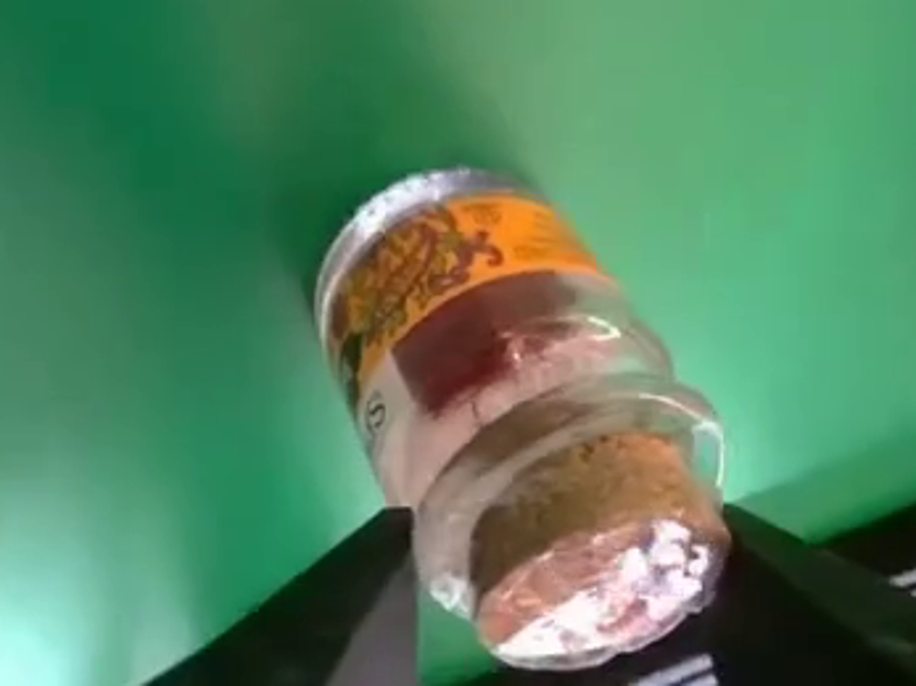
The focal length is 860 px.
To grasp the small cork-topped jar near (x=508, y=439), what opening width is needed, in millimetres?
About 40 millimetres
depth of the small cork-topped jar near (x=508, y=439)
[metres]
About 0.094 metres
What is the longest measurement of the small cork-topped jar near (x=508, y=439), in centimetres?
About 6.9 centimetres
